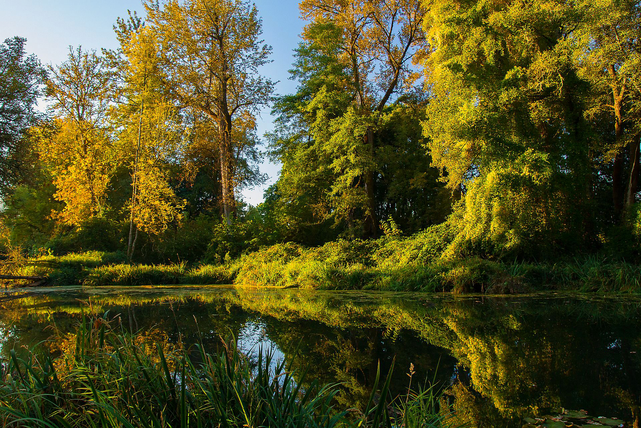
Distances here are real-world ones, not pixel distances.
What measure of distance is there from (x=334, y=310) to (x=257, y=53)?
16.9 meters

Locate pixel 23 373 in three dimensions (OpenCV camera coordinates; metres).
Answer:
(-2.05, 1.10, 2.69)

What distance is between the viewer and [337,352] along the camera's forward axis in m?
3.94

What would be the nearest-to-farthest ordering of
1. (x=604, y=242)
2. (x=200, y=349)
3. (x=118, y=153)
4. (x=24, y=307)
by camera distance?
1. (x=200, y=349)
2. (x=24, y=307)
3. (x=604, y=242)
4. (x=118, y=153)

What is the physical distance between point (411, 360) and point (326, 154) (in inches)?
586

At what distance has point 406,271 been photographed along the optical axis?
37.4 ft

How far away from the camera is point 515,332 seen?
15.8 feet

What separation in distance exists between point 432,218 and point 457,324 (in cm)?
1416

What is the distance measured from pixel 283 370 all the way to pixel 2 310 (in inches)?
256

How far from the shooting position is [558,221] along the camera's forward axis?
10992mm

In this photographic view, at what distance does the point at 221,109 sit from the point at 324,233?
8354 millimetres

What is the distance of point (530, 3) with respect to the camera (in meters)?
11.3

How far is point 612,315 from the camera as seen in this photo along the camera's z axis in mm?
6027

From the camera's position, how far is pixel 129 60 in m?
19.0

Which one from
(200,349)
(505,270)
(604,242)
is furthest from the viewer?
(604,242)

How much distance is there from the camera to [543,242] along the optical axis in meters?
11.6

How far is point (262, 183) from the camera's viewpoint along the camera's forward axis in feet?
83.3

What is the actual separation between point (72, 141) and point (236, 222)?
890cm

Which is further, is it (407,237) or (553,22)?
(407,237)

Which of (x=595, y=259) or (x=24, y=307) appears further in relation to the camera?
(x=595, y=259)

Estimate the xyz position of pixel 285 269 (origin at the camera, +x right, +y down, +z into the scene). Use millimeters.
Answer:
(-1255, 1975, 14008)

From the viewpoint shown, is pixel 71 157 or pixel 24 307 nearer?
pixel 24 307

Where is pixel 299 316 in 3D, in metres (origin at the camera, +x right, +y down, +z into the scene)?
(-0.34, 1.68, 6.37)
